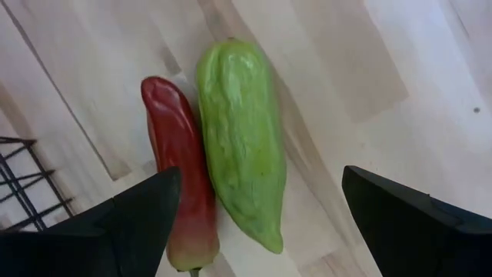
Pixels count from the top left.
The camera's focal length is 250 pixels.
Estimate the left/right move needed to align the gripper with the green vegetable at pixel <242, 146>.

That's 12 mm left.

